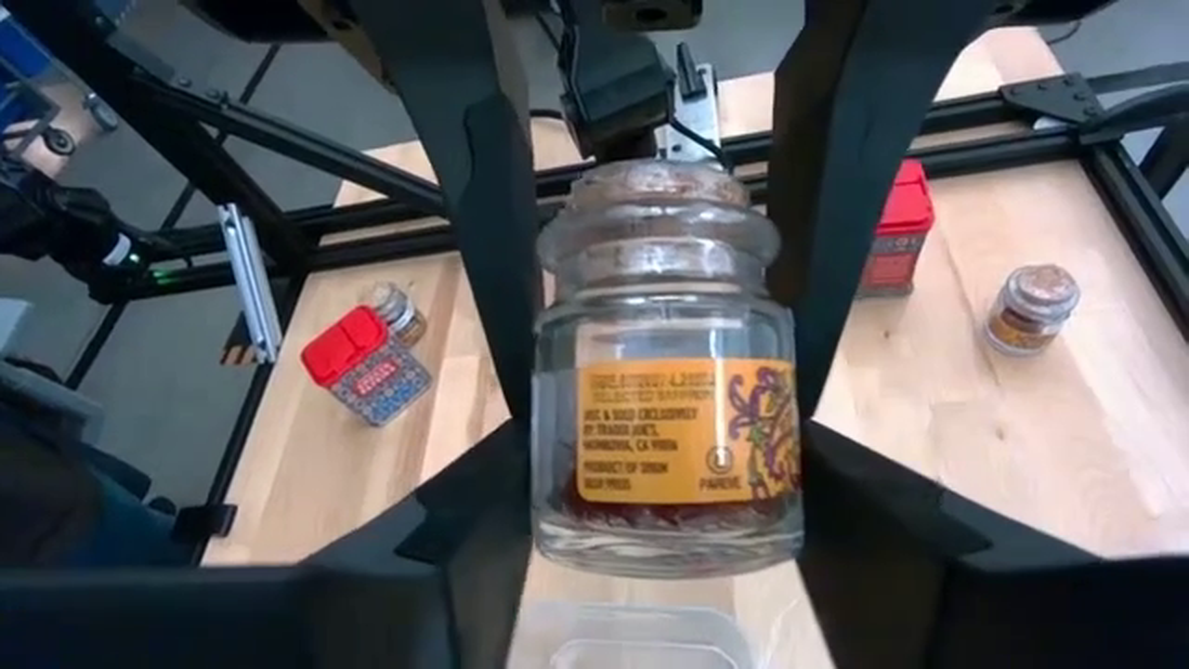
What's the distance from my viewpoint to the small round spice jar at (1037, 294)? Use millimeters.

I'd say 369 millimeters.

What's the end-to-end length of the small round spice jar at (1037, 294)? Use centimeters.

About 6.6 centimeters, I think.

